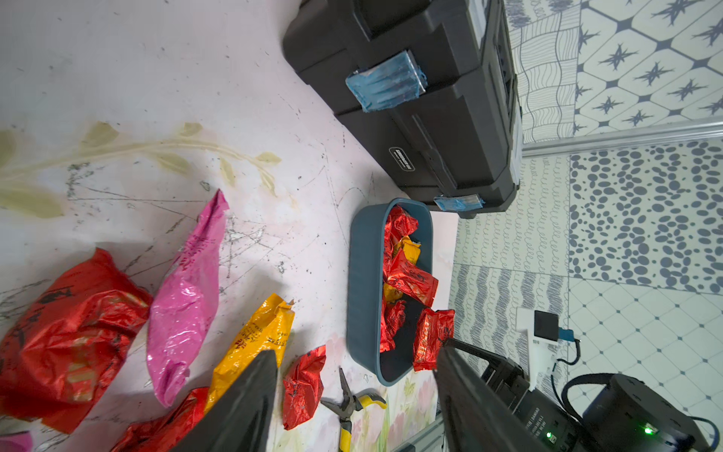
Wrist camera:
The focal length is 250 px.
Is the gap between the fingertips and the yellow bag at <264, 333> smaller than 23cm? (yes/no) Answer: Yes.
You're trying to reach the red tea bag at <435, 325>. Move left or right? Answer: Right.
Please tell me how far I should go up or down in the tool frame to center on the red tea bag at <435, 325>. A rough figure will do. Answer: Down 22cm.
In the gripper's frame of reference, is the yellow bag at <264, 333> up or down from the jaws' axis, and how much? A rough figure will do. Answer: Down 10cm.
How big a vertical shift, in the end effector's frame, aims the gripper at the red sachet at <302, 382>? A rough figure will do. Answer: Down 17cm.
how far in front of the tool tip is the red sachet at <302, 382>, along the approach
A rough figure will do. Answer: 10cm.
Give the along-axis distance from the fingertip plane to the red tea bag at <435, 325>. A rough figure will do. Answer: 21cm.
